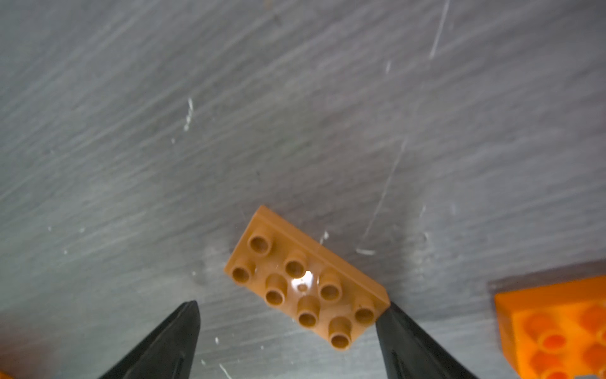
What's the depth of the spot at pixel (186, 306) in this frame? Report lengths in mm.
90 mm

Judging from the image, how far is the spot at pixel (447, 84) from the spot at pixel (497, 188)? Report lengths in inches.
1.5 in

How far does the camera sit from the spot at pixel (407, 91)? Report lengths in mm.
68 mm

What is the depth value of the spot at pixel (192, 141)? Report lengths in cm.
8.7 cm

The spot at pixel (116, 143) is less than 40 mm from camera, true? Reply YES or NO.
NO

